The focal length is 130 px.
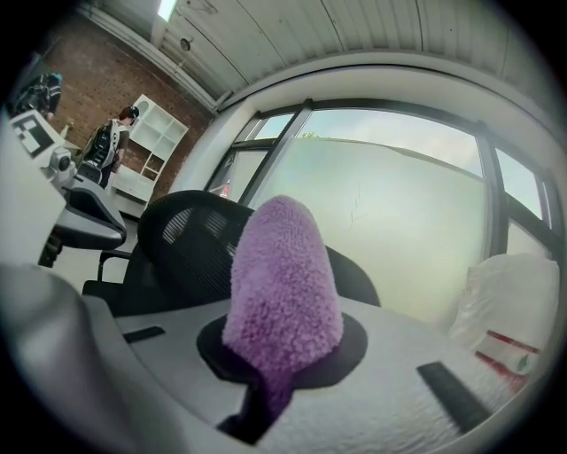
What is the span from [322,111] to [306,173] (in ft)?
2.953

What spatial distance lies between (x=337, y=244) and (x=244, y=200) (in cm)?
81.5

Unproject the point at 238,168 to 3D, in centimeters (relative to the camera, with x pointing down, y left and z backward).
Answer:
(-71.2, 60.5, -162.9)

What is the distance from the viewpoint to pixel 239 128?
167.9 centimetres

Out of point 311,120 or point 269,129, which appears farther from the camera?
point 269,129

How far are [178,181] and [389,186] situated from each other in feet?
8.732

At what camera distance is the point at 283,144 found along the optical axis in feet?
3.859

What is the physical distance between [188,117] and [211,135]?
1002mm

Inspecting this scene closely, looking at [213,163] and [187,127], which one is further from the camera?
[187,127]

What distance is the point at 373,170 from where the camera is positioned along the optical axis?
2.444 ft

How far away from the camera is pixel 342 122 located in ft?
3.339

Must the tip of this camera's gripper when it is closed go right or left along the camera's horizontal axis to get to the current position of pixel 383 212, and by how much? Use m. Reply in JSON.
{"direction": "right", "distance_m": 0.563}

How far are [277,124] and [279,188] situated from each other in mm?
1147

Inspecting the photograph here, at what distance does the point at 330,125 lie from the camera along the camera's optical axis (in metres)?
1.081

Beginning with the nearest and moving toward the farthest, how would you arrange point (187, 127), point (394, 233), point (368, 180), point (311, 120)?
1. point (394, 233)
2. point (368, 180)
3. point (311, 120)
4. point (187, 127)

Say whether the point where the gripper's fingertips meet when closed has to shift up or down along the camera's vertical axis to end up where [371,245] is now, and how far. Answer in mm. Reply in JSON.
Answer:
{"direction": "down", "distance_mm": 66}

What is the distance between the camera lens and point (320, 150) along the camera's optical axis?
3.305ft

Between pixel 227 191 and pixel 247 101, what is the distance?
4.681 ft

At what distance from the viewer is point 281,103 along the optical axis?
143.0 centimetres

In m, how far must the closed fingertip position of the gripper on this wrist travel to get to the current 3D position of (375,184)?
0.881

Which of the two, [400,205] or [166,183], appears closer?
[400,205]

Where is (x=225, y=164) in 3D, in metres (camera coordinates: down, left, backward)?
(-0.824, 0.834, -1.699)

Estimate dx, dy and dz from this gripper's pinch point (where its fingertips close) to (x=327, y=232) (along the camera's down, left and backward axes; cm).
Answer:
(0.5, -26.7, -69.5)

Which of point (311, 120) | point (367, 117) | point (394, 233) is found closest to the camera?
point (394, 233)

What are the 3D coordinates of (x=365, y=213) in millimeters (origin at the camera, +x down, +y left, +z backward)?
(-59, -469, -713)

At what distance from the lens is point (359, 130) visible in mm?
903

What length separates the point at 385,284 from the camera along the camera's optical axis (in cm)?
55.7
